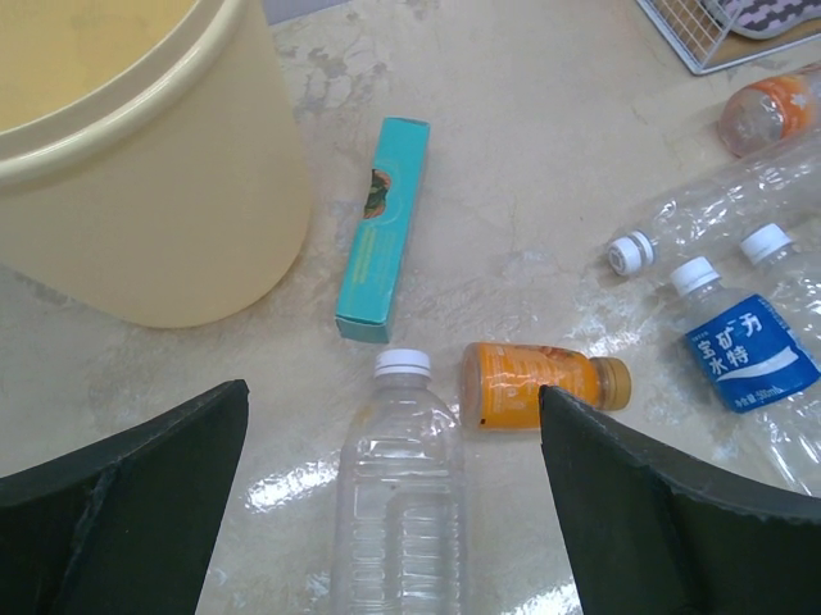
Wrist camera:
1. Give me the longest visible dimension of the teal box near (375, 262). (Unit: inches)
7.5 inches
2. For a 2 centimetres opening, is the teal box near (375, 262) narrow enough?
no
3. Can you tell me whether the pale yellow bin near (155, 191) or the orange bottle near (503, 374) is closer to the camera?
the pale yellow bin
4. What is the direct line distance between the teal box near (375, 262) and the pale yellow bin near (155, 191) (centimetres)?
17.0 centimetres
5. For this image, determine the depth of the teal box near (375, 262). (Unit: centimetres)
38.0 centimetres
